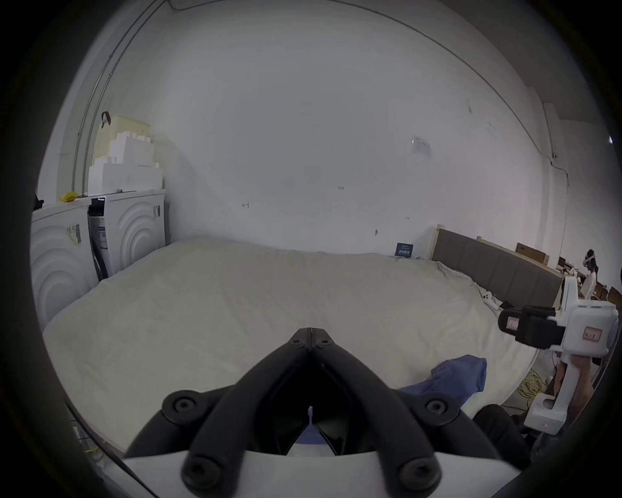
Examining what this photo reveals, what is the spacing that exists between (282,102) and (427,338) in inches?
60.74

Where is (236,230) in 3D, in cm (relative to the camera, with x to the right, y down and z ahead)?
(-53.8, -13.7, 123.8)

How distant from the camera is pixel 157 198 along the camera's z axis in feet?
2.954

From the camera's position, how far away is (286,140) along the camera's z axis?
43.65 inches

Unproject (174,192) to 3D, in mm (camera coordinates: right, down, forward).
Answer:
(-1034, -428, 1093)

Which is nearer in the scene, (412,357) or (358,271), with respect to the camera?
(412,357)

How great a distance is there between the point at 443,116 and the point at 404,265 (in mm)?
1517

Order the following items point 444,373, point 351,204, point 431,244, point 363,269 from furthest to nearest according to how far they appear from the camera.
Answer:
point 431,244, point 351,204, point 363,269, point 444,373

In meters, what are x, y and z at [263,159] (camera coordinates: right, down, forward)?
(-0.323, -0.615, 1.127)

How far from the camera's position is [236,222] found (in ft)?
4.014

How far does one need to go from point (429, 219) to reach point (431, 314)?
1.113 m

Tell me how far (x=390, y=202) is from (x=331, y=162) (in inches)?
21.94

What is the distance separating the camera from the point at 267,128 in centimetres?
106.3

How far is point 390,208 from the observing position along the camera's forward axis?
4.416ft

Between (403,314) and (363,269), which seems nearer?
(403,314)

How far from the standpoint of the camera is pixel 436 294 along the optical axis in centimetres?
77.6

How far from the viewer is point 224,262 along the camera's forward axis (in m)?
0.823

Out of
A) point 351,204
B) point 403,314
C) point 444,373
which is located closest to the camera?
point 444,373

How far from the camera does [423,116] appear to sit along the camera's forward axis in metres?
1.144

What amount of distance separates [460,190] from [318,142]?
1.449 m

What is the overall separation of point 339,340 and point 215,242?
3.293 ft

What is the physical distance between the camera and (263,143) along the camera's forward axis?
3.593 feet

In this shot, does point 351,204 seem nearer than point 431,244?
Yes
